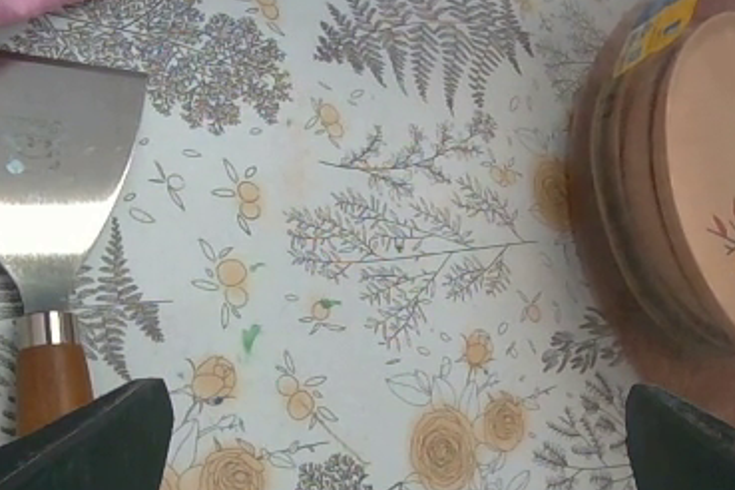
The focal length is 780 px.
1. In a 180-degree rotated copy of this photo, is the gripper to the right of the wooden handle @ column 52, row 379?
no
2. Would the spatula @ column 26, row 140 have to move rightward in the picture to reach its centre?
yes
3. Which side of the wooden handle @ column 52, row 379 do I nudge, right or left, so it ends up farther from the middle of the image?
right
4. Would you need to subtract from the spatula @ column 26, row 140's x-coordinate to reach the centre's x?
no
